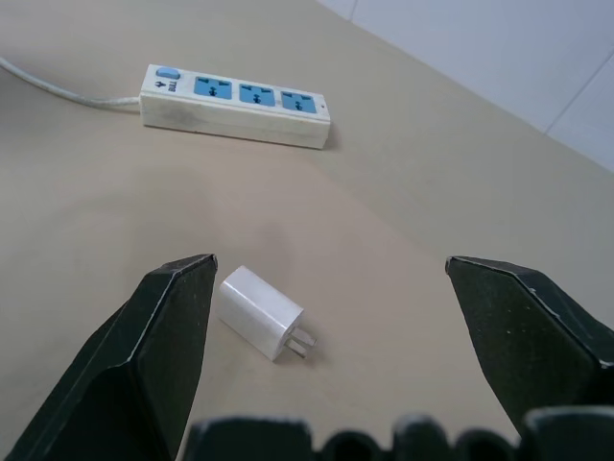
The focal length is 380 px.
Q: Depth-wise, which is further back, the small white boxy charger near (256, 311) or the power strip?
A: The power strip.
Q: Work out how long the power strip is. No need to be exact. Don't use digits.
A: Seventeen centimetres.
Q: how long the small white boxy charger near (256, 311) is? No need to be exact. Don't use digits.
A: Seven centimetres.
